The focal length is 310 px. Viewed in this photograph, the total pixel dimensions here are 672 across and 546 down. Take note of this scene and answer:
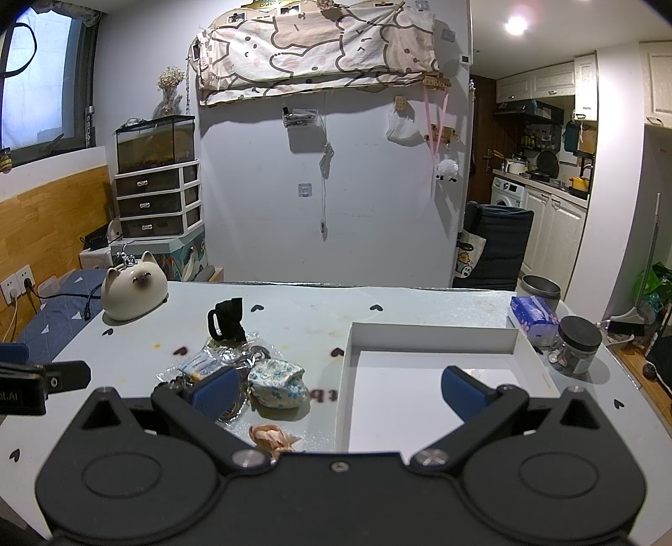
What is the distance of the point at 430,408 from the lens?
420 mm

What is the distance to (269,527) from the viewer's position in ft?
0.124

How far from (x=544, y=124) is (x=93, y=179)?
12.016 feet

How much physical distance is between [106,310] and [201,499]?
0.737 metres

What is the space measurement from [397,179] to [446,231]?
315mm

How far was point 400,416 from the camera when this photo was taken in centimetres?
41.0

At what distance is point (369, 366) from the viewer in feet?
1.660

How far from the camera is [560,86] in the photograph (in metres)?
1.573

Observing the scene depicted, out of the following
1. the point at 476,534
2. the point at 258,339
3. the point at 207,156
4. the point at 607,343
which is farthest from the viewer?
the point at 607,343

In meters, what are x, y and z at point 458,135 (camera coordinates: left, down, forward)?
(-0.465, -0.634, 1.094)

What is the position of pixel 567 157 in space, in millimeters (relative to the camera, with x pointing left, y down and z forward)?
(-2075, -1241, 2140)

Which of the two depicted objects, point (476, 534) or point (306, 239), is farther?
point (306, 239)

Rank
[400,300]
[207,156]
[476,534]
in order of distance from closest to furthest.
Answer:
[476,534] → [400,300] → [207,156]

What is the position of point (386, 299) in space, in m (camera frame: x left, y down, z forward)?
(-0.099, 0.017, 0.708)

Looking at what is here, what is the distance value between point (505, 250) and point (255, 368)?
136.0 cm

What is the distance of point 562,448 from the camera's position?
49 millimetres

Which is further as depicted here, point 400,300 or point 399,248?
point 399,248

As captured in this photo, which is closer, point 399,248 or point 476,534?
point 476,534

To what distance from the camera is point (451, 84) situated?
3.249 feet

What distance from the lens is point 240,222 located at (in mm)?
1311

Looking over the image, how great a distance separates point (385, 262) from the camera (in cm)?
137.2

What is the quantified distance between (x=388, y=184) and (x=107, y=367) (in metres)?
1.147

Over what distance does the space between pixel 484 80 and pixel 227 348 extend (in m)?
3.584
